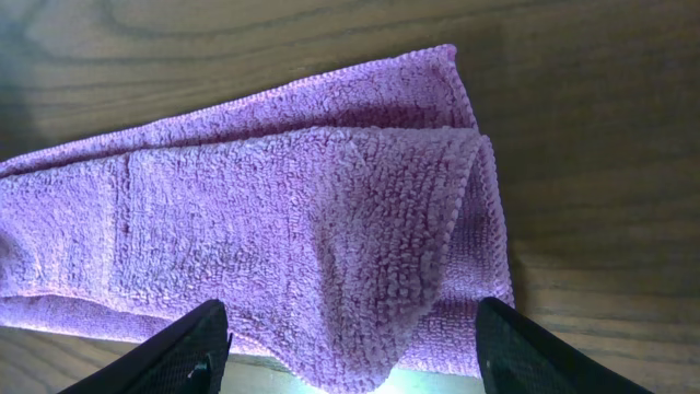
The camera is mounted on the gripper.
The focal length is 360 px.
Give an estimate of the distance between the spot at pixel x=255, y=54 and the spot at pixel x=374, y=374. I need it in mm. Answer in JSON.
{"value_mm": 145}
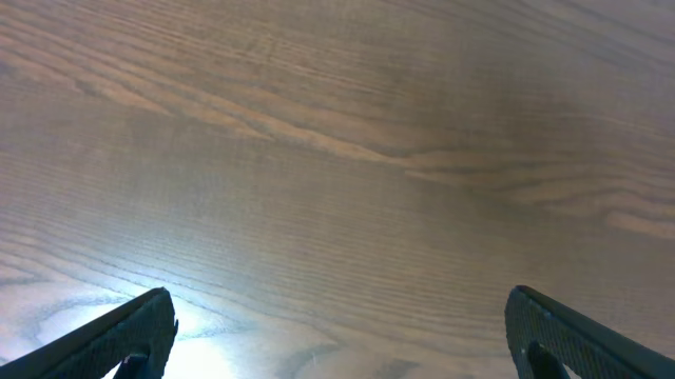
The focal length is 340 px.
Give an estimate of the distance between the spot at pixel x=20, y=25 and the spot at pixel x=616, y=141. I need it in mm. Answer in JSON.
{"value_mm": 654}
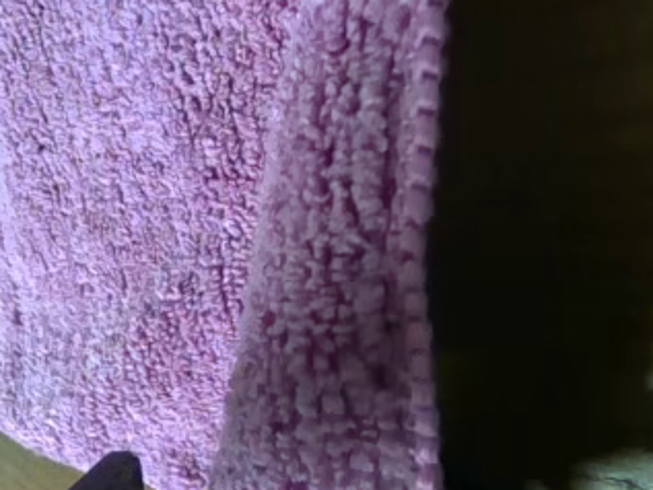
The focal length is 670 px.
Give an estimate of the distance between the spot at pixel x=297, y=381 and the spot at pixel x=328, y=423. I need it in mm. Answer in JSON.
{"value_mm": 6}
